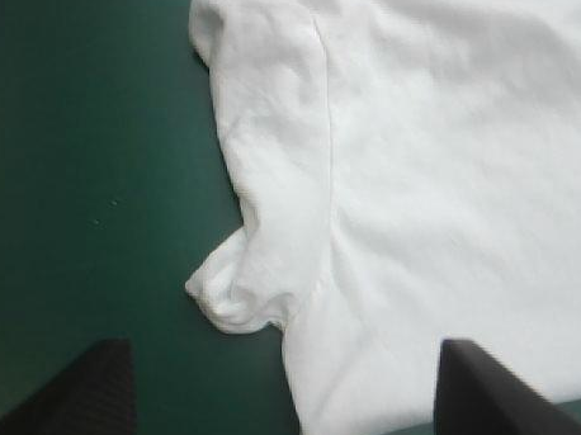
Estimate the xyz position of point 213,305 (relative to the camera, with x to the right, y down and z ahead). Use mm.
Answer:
(-37, 42, 299)

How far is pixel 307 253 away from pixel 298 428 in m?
0.085

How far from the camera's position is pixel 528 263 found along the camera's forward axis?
0.328 m

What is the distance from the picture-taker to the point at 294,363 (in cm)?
30.8

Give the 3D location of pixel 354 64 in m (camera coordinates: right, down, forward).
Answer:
(0.035, -0.085, 0.347)

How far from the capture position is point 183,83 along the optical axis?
0.342 metres

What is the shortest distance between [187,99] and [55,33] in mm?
81

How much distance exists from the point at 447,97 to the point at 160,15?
0.541 ft

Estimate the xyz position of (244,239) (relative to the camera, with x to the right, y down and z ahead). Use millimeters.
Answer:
(-23, 11, 313)

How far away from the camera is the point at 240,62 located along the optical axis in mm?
339

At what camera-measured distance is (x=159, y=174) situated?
12.99 inches

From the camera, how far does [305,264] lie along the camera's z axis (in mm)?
313

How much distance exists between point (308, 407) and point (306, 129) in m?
0.143

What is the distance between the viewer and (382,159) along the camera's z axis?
1.105 feet

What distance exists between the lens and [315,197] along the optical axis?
0.329m

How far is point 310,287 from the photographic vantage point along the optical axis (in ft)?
1.033

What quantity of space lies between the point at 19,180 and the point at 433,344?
0.228m
